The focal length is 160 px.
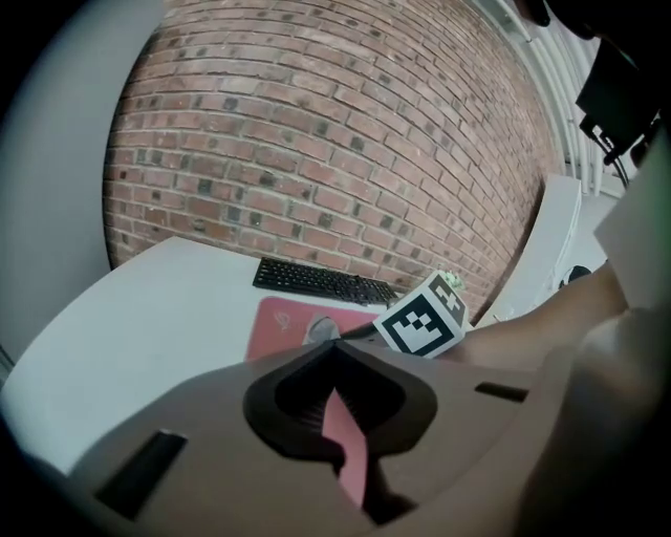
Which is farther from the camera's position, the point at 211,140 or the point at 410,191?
the point at 410,191

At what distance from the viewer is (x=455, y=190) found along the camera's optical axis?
48.6 cm

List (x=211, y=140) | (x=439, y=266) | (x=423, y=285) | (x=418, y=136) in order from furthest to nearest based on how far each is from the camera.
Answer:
1. (x=439, y=266)
2. (x=418, y=136)
3. (x=211, y=140)
4. (x=423, y=285)

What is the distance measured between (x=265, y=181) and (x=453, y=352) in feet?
1.652

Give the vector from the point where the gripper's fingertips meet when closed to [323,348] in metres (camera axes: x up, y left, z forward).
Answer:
(-0.001, 0.014, -0.015)

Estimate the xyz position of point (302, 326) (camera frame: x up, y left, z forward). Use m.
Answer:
(-0.118, 0.059, 0.286)

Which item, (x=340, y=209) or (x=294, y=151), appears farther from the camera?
(x=340, y=209)

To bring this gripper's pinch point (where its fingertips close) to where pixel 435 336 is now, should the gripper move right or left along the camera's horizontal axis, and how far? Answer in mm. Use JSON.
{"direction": "right", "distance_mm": 85}

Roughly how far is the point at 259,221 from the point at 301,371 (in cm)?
43.7

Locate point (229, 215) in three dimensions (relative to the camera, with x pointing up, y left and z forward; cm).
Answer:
(14.0, 29.6, 39.0)

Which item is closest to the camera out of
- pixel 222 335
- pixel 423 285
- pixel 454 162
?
pixel 423 285

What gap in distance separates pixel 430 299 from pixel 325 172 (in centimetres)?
40.5

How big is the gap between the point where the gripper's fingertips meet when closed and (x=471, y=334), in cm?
15.2

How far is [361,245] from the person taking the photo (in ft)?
1.696

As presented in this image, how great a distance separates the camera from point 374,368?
68 mm

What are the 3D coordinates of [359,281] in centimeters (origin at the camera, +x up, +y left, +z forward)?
(-5.4, -8.2, 50.2)

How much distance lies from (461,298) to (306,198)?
1029 millimetres

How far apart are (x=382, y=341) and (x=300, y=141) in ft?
1.541

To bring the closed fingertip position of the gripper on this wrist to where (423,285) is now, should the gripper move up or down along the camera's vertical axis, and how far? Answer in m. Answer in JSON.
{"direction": "up", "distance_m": 0.034}

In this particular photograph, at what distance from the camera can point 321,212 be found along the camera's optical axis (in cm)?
44.3

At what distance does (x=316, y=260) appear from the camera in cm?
50.7

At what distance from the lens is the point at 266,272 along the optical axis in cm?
37.2

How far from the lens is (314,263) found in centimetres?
51.1

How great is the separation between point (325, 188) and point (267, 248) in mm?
244

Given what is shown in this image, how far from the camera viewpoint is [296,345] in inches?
9.57

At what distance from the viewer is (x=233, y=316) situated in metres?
0.243

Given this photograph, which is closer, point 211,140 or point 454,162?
point 211,140
